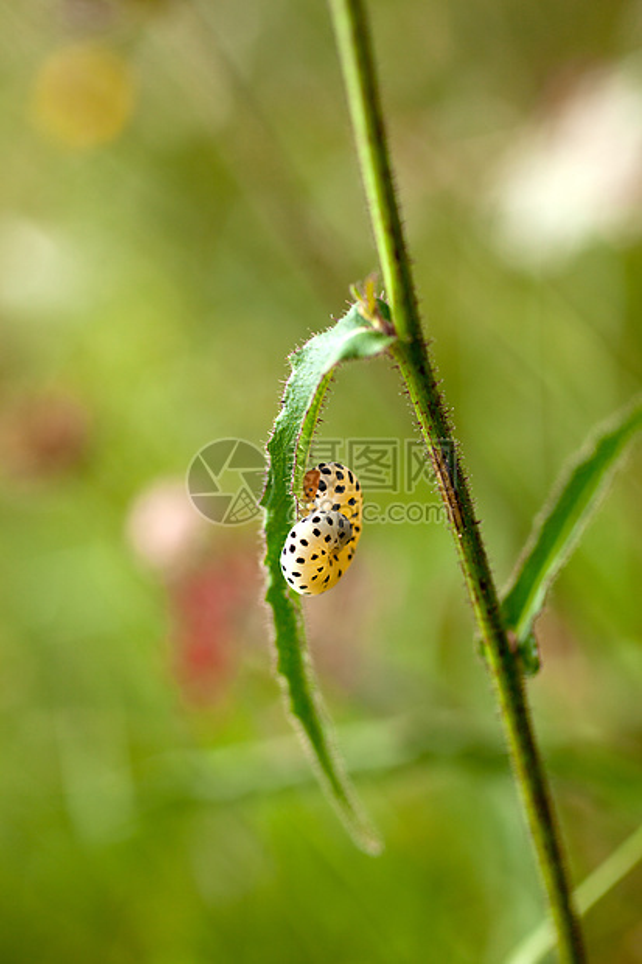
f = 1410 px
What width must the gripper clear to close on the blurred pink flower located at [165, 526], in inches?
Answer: Looks like 0.6 inches.
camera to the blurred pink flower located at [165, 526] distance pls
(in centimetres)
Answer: Roughly 22.9 centimetres.
